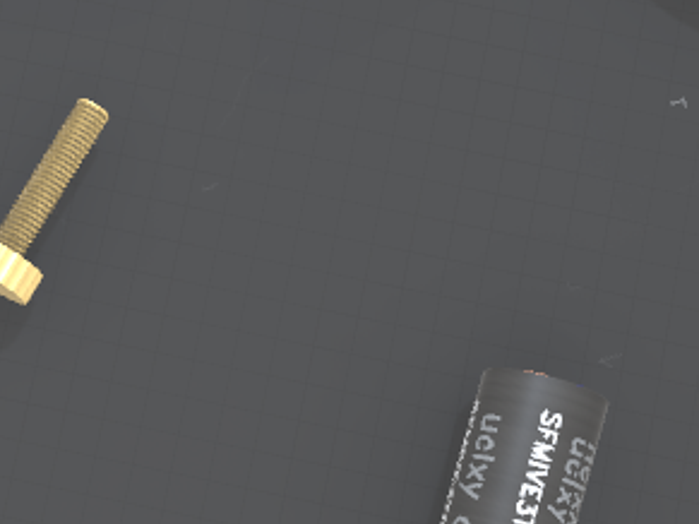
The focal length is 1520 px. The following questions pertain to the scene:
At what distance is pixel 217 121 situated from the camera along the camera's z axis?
34.1cm

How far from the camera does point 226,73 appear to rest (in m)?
0.34

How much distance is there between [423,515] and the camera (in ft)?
1.08

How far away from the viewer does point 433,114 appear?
0.35m

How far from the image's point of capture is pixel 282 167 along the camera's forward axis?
0.34 metres

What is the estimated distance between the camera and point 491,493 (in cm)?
30.8

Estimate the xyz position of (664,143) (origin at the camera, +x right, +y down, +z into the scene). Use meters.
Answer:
(0.069, -0.026, 0.354)

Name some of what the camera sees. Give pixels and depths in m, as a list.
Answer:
- battery (515, 501): 0.307 m
- bolt (30, 212): 0.318 m

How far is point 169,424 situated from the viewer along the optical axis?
0.33 m

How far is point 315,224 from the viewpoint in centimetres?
33.9
